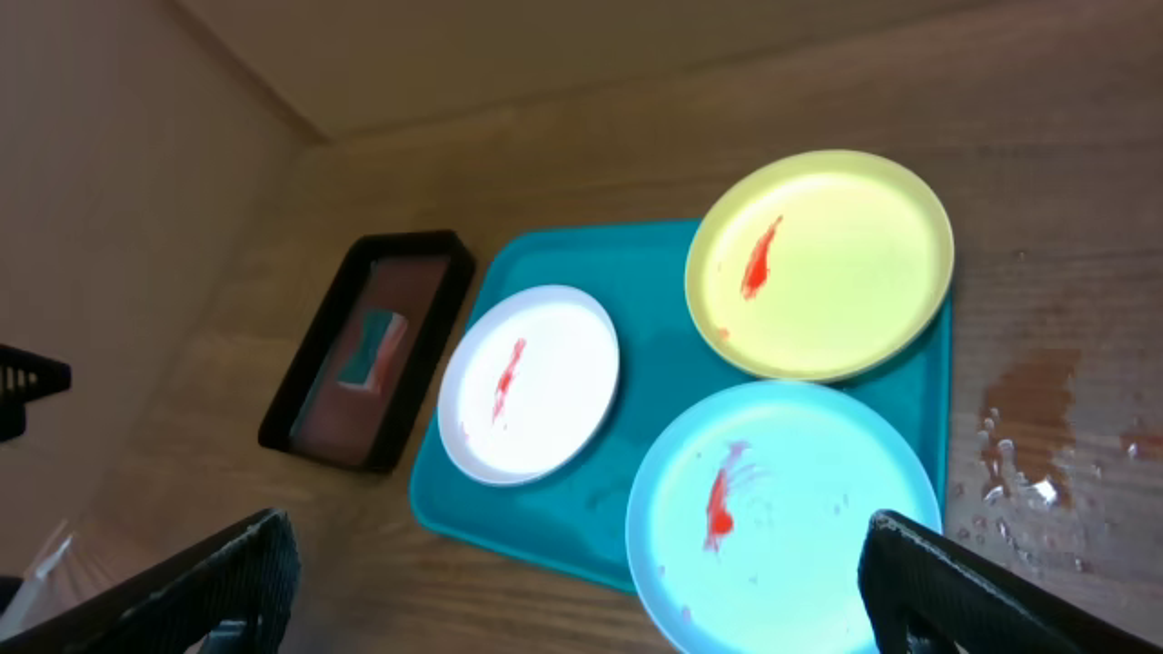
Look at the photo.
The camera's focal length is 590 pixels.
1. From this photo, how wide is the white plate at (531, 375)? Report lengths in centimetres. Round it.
Just about 19 centimetres.
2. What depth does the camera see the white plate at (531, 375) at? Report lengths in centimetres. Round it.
Somewhere near 54 centimetres.
